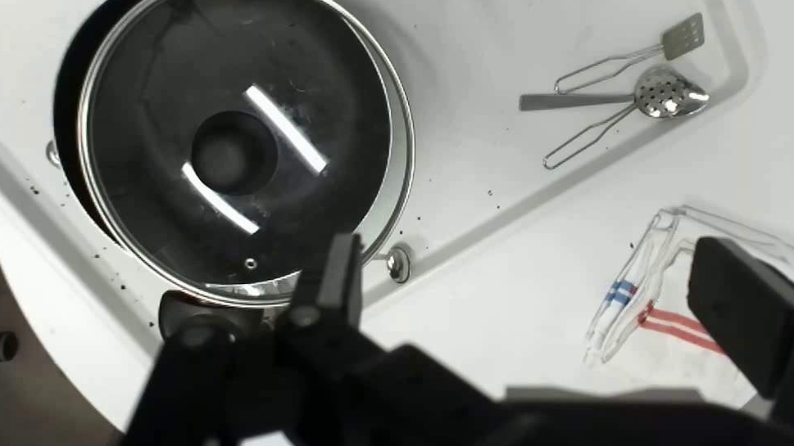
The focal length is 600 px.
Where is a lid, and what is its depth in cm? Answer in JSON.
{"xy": [236, 119], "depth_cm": 39.0}
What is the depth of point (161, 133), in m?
0.52
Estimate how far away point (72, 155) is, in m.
0.46
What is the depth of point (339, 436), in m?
0.10
